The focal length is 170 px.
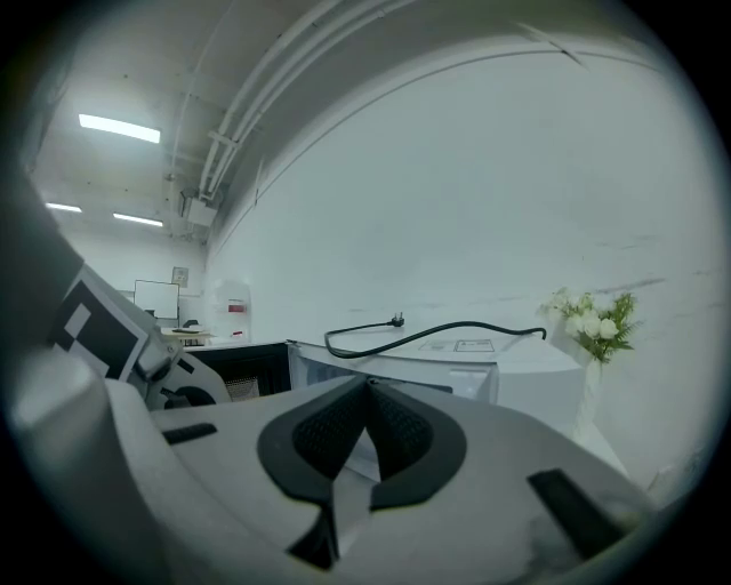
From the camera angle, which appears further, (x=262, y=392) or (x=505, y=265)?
(x=505, y=265)

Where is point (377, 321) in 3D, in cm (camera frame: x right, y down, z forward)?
(4.0, 11.0, 60.1)

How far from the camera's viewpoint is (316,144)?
1.019 metres

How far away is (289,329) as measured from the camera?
95.2 centimetres

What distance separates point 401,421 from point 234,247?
2.683 m

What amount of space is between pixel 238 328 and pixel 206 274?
12.952 ft

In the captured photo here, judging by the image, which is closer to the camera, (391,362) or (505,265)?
(391,362)

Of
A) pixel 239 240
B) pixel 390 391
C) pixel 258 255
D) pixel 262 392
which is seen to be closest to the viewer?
pixel 390 391

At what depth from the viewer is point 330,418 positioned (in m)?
0.070

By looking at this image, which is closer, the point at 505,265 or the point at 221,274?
the point at 505,265

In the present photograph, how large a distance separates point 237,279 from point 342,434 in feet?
7.443

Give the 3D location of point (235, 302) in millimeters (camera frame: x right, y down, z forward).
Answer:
(-1205, 110, 1375)

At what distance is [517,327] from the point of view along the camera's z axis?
1.146 ft

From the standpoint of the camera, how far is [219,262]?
256.1 cm

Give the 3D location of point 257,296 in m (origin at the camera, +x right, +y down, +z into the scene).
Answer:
(-0.914, 0.052, 1.315)

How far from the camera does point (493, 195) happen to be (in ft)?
1.321

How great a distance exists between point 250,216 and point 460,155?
2.102 metres

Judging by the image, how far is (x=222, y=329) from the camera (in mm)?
1299

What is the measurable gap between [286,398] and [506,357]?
0.695 ft

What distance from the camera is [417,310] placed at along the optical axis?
0.520m

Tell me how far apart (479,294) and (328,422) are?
48.0 cm

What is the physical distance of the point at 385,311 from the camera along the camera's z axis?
0.587 metres

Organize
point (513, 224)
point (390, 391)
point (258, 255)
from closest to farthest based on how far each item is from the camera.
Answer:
1. point (390, 391)
2. point (513, 224)
3. point (258, 255)
